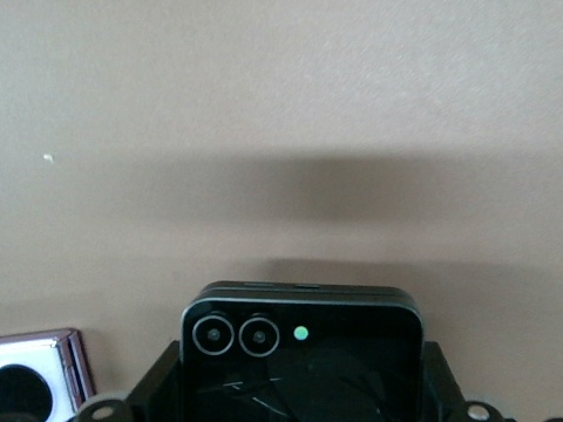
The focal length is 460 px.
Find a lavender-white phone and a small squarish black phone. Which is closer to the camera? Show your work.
Lavender-white phone: pixel (19, 381), depth ≈ 20.1 cm
Small squarish black phone: pixel (300, 369), depth ≈ 13.2 cm
Comparison: 13.2 < 20.1
Closer to the camera: small squarish black phone
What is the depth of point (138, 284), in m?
0.21
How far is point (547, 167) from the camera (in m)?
0.18
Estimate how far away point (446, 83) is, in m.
0.18
